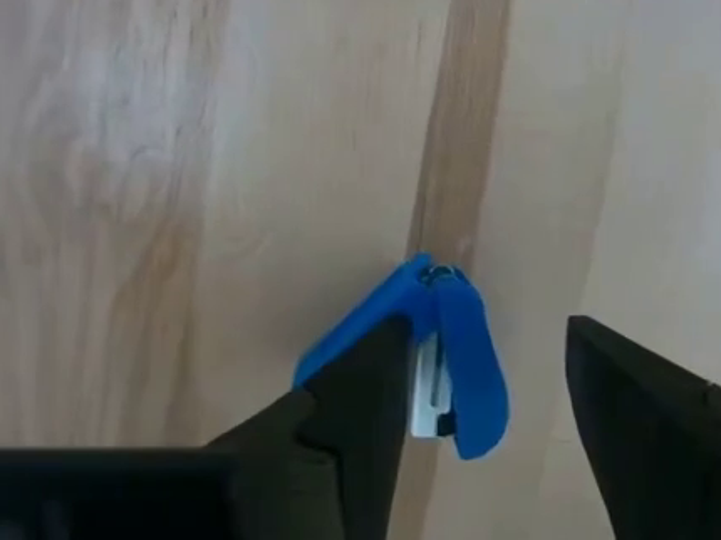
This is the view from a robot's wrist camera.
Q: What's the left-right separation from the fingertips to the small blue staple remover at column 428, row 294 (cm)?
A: 1.3 cm left
